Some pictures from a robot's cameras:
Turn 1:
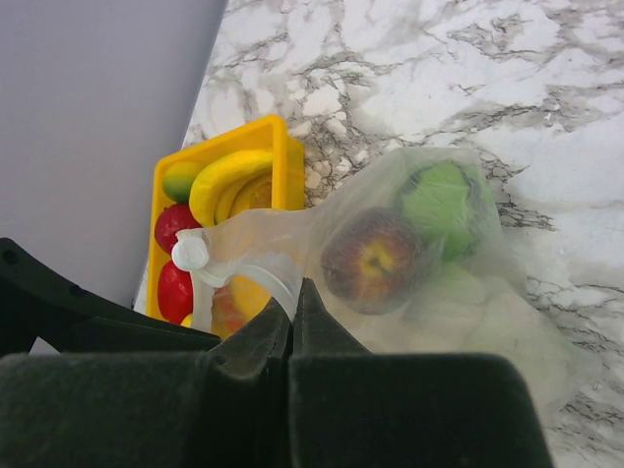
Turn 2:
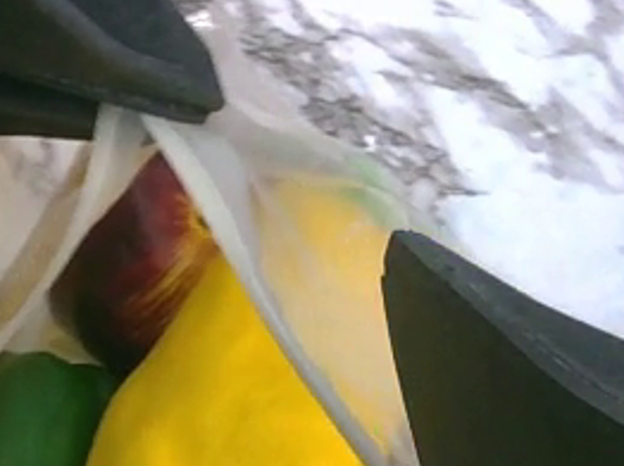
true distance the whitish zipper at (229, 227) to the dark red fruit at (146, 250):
83 mm
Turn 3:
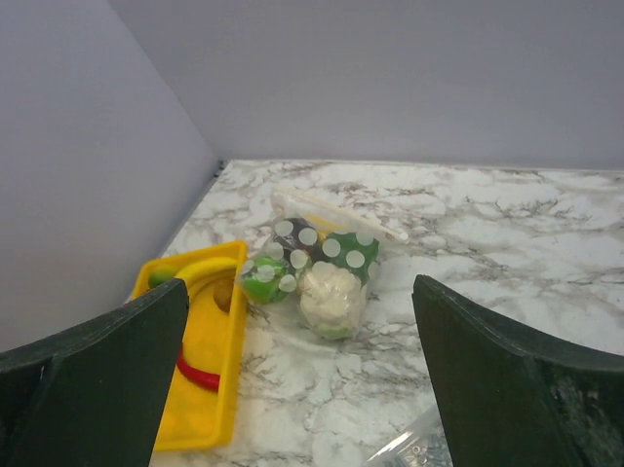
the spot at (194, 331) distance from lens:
733 mm
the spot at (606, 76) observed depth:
554 mm
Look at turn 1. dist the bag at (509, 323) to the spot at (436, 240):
85 mm
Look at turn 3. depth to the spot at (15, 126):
681 mm
